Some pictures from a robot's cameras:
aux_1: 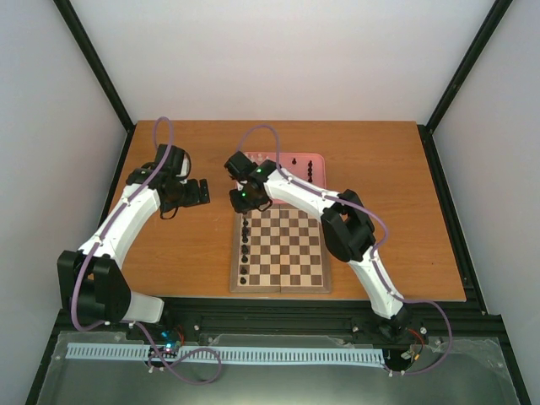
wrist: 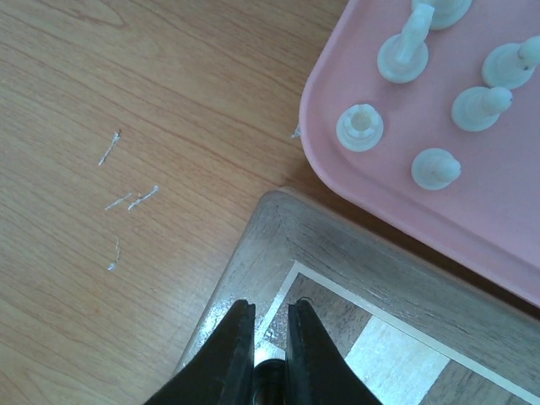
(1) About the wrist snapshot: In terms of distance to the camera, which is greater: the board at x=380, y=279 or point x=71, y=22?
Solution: point x=71, y=22
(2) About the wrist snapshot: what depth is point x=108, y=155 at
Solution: 163 mm
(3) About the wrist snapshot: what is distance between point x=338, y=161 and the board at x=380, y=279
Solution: 47 mm
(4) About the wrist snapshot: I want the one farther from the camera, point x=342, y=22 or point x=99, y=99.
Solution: point x=99, y=99
